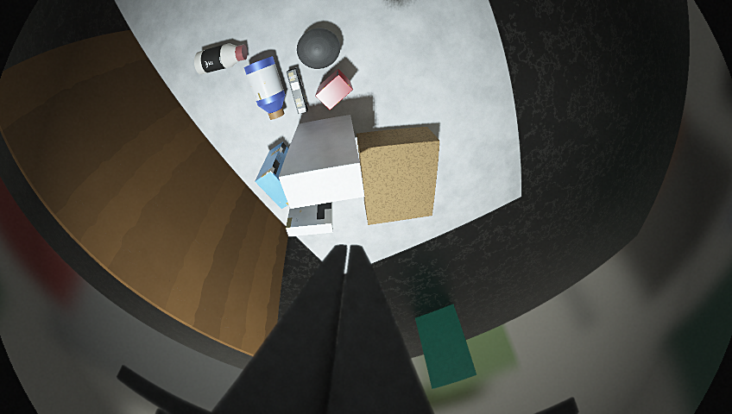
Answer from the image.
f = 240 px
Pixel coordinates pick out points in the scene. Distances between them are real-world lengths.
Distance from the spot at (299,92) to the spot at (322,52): 10 centimeters
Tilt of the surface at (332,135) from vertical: 0 degrees
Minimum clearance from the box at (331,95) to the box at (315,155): 4 centimeters
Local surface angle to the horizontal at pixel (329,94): 0 degrees
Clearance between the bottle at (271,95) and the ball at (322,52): 5 centimeters
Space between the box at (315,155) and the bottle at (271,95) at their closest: 4 centimeters
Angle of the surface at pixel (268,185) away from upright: 90 degrees
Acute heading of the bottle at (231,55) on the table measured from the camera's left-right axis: 1 degree
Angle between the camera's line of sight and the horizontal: 50 degrees
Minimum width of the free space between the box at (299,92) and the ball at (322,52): 2 centimeters
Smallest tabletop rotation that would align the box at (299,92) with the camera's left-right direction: 81 degrees
